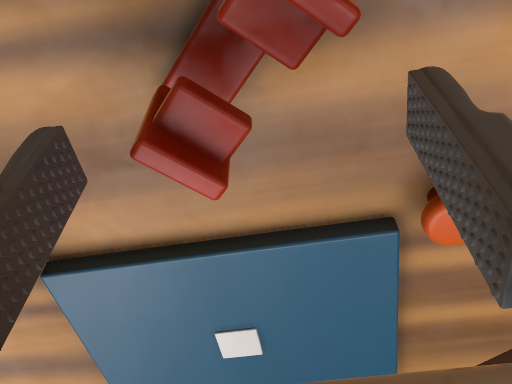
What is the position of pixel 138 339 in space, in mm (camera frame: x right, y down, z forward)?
(-67, 84, 264)

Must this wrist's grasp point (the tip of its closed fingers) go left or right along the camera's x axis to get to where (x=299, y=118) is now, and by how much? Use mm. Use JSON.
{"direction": "right", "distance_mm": 25}

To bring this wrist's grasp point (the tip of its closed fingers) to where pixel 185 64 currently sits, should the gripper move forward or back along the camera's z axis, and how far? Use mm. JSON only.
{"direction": "forward", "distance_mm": 27}

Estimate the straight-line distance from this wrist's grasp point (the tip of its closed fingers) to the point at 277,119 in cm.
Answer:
5.3

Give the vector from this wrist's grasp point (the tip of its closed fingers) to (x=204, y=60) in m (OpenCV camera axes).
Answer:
(-0.013, -0.029, 0.026)

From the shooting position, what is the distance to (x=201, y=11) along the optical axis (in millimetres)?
169

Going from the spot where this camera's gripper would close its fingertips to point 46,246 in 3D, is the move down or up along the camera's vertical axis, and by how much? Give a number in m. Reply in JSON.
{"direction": "down", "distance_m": 0.034}

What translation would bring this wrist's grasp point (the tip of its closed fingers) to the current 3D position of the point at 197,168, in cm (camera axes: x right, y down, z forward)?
(-1.1, 1.2, -1.0)

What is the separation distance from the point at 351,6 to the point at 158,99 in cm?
7.0

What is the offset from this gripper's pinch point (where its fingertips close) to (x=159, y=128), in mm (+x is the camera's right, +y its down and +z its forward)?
(-22, 0, -8)

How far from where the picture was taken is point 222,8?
11.8cm

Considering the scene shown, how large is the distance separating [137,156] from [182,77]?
2.6cm

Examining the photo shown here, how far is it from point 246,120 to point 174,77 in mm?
51

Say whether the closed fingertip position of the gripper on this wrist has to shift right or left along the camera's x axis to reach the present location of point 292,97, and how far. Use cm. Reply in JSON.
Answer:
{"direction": "right", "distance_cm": 2.1}

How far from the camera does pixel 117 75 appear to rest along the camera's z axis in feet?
0.600

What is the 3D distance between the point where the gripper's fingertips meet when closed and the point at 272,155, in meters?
0.062

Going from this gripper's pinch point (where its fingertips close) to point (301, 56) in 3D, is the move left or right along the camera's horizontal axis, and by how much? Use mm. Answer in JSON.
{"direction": "right", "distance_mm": 19}

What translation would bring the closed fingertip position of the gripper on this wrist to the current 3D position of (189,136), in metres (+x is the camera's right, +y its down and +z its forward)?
(-0.014, 0.003, -0.006)

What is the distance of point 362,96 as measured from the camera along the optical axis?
189 millimetres

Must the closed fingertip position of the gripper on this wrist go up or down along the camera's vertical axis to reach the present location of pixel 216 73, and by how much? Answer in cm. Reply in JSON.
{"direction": "up", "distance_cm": 2.5}
